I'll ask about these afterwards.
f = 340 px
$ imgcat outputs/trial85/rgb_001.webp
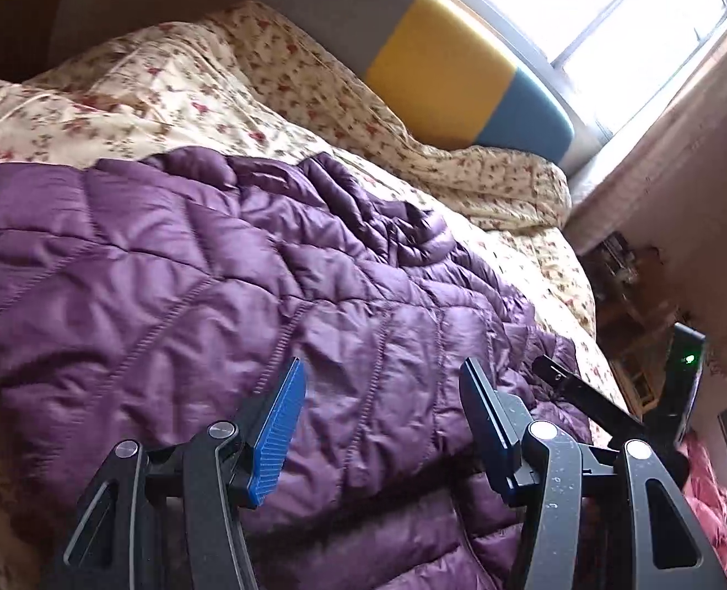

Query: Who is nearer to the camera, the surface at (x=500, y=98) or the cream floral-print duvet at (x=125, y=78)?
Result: the cream floral-print duvet at (x=125, y=78)
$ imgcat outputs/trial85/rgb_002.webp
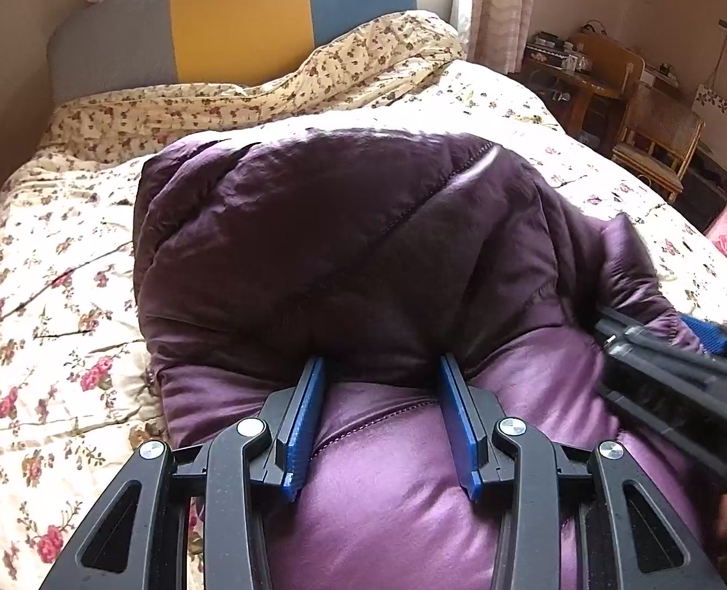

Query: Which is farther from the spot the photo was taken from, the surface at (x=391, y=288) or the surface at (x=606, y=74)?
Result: the surface at (x=606, y=74)
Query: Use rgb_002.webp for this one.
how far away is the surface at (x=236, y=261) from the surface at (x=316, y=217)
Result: 3.3 cm
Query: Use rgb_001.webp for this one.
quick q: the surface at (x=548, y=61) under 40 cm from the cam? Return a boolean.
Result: false
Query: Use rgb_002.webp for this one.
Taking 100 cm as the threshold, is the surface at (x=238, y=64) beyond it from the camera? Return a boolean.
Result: false
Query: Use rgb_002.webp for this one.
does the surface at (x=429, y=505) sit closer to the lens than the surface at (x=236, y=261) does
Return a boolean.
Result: true
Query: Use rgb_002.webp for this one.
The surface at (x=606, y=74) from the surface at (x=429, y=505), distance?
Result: 202.7 cm
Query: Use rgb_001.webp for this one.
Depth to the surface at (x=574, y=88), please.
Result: 104.9 cm
